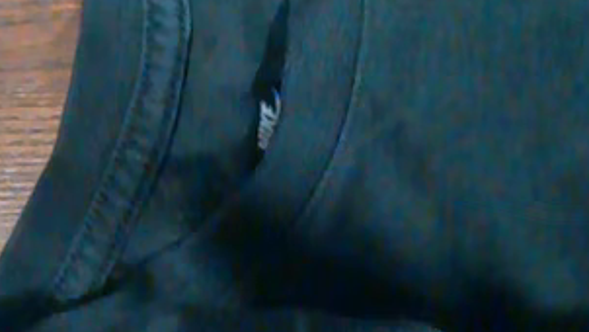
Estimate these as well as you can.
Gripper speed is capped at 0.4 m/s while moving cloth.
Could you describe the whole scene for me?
A dark, bluish-green piece of clothing fills most of the view, with its stitched neckline and a small label with pale lettering visible. A strip of brown wood-grained surface shows at the upper left, and deep shadows fall across the lower part of the cloth.
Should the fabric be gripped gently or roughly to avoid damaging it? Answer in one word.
Gently
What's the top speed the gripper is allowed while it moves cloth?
The gripper may move at up to 0.4 m/s while moving cloth.
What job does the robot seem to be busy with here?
It seems to be handling a dark garment laid out on a wooden surface, perhaps to fold or straighten it.
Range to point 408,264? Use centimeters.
15.4 cm
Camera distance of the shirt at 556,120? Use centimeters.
15.3 cm
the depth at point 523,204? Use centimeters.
15.4 cm
